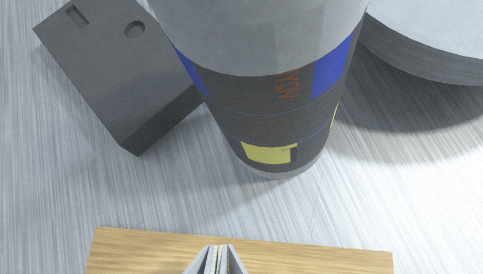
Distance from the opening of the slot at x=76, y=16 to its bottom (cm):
0.4 cm
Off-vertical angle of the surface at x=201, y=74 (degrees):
0°
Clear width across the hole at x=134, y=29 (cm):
1.5 cm
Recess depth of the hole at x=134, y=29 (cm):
0.4 cm
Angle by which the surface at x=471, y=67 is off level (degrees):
86°
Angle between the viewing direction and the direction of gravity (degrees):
23°
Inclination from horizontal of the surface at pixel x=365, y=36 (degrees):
75°
